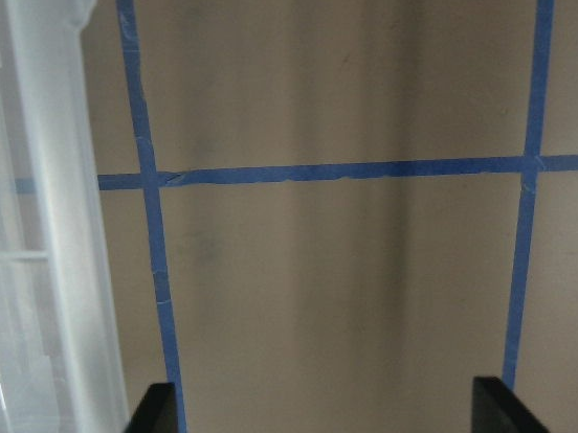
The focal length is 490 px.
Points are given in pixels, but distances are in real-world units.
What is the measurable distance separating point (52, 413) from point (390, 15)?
351mm

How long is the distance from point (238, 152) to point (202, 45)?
0.212 feet

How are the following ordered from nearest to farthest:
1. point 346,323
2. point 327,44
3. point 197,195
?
point 327,44, point 197,195, point 346,323

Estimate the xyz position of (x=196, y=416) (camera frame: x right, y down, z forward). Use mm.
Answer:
(-67, 146, 353)

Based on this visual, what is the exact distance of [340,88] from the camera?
28.8 cm

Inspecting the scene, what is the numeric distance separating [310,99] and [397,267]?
12.3 cm

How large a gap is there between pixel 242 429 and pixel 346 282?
0.14 meters

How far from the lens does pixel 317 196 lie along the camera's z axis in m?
0.31

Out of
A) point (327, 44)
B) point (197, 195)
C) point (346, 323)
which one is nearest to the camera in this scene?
point (327, 44)

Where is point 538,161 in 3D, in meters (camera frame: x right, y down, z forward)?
(0.155, -0.034, 0.303)

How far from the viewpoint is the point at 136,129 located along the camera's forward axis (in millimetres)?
293

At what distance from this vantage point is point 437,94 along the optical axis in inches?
11.43

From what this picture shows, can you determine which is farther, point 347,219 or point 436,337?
point 436,337

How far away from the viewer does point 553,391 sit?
35.2 centimetres

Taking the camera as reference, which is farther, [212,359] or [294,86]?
[212,359]

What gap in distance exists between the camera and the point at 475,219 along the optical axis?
0.31 metres

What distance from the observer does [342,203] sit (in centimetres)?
30.9

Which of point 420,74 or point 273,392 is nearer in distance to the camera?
point 420,74

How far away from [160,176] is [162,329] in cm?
10.7

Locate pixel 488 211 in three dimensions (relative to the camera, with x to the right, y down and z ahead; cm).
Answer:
(12.7, -0.3, 31.2)

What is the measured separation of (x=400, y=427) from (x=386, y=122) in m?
0.22

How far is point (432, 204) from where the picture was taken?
31.0 centimetres

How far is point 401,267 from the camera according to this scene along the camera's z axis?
1.057ft
